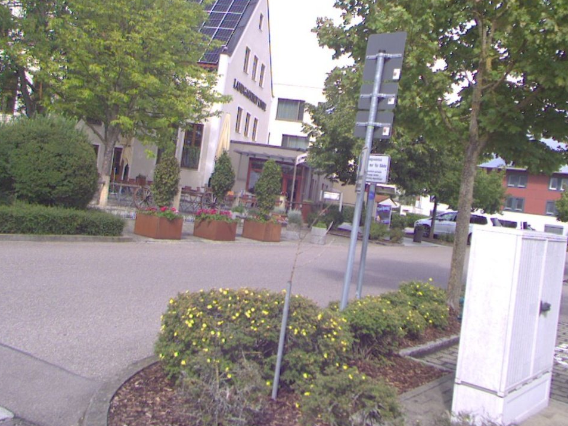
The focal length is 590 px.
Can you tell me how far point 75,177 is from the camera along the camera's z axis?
38.2ft

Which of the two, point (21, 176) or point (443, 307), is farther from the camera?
point (21, 176)

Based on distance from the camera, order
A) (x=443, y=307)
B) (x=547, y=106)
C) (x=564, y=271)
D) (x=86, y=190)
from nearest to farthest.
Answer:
(x=564, y=271) → (x=443, y=307) → (x=547, y=106) → (x=86, y=190)

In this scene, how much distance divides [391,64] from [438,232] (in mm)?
28902

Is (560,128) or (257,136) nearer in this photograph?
(560,128)

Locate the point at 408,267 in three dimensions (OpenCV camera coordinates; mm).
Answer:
(3116, 1299, 14800)

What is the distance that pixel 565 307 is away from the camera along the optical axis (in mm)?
4560

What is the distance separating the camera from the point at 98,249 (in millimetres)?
10848

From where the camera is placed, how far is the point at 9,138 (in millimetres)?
11345

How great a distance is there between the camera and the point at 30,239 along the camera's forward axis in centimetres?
1070

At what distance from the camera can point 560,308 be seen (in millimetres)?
4524

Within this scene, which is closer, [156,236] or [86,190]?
[86,190]

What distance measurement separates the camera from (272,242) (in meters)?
16.9

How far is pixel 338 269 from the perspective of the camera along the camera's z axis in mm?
12387

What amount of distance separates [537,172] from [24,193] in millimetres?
9003

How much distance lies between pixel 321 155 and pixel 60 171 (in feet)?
44.8

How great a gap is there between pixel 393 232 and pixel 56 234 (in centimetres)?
1475

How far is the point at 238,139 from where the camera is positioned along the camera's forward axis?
35.8 meters

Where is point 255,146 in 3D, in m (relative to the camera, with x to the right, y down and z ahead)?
(-1.66, -3.74, 34.29)

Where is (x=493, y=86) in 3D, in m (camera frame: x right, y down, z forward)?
(2.88, -1.68, 8.03)

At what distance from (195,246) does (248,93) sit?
80.9 ft

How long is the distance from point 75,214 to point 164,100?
7.61 meters

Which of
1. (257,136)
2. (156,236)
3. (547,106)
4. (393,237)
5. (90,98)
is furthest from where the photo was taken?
(257,136)
